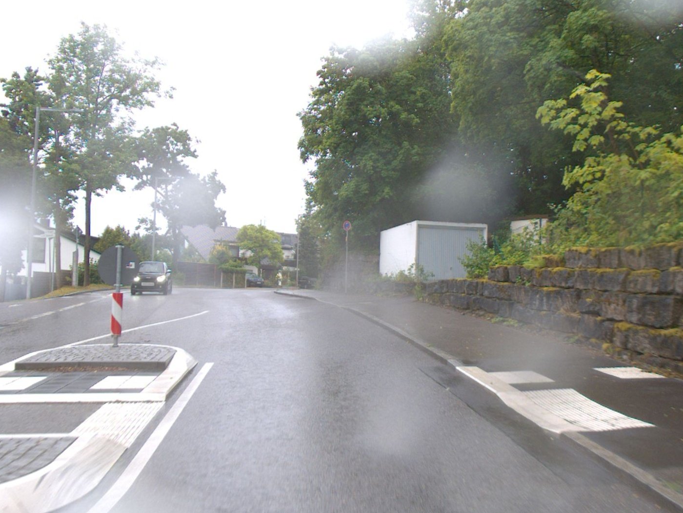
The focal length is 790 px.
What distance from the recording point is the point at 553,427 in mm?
6789

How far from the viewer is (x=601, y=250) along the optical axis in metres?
13.1

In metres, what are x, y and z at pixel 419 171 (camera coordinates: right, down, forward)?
(3.61, -3.74, 36.31)

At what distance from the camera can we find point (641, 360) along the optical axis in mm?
10275

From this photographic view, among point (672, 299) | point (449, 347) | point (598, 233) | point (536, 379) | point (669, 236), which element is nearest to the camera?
point (536, 379)

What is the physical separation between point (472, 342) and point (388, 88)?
1092 inches

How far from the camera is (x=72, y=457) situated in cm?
524

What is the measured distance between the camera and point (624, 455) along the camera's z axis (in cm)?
564

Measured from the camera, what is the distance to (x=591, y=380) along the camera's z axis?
868 cm

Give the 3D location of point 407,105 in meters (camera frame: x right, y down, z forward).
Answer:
(3.61, -7.84, 42.86)

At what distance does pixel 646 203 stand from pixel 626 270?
204cm

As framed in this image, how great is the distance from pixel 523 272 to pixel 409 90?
2246 cm

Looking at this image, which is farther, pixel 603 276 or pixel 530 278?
pixel 530 278

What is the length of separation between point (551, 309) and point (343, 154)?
24489 millimetres

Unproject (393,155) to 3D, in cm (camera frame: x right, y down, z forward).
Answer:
(241, -442, 3623)

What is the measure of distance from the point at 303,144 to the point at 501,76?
17.7m

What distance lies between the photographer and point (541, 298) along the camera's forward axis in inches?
602

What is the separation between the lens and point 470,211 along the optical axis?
1434 inches

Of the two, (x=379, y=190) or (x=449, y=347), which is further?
(x=379, y=190)

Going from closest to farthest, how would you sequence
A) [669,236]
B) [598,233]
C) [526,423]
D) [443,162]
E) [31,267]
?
[31,267] → [526,423] → [669,236] → [598,233] → [443,162]

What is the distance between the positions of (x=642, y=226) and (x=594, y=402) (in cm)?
545

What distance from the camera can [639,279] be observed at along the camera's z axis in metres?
11.3

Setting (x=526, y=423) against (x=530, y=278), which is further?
(x=530, y=278)
